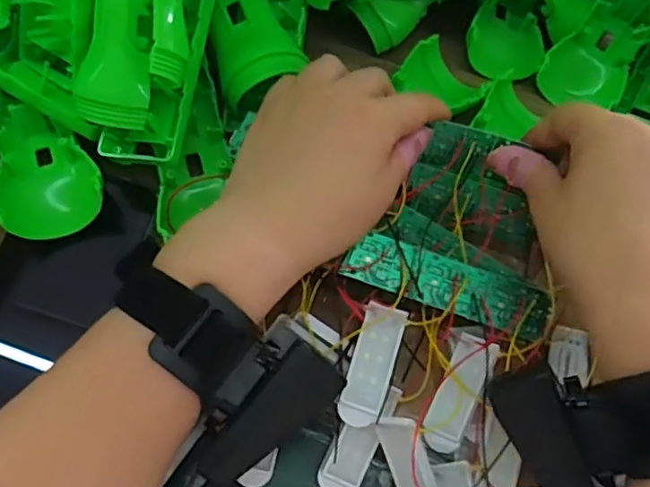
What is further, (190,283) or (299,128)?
(299,128)

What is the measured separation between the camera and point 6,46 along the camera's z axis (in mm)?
324

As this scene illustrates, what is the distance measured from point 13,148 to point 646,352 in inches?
12.45

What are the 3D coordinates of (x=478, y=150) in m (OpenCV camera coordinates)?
(0.082, -0.050, 0.322)

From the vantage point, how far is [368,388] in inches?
11.10

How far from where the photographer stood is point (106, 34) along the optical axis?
0.934 feet

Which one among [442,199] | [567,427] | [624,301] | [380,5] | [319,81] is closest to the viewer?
[624,301]

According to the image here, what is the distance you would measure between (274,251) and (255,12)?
0.164 metres

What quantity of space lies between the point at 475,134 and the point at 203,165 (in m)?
0.152

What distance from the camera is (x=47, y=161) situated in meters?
0.332

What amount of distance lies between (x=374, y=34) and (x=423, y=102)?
0.116m

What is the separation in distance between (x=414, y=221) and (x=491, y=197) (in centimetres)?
4.6

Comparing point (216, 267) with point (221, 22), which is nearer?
point (216, 267)

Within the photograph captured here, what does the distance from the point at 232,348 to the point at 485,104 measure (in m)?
0.220

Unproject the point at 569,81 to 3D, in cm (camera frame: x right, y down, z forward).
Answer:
(16.1, -10.7, 39.4)

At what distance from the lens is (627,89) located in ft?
1.291

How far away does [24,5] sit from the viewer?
0.310m

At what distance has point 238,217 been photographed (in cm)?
25.1

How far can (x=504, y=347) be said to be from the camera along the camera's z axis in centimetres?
29.5

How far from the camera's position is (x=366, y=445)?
0.946 feet

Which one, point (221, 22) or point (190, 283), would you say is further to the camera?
point (221, 22)

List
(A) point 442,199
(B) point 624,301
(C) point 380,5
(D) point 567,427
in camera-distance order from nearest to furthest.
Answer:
(B) point 624,301
(D) point 567,427
(A) point 442,199
(C) point 380,5

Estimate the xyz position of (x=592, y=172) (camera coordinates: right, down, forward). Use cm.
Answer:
(11.4, -3.1, 25.8)
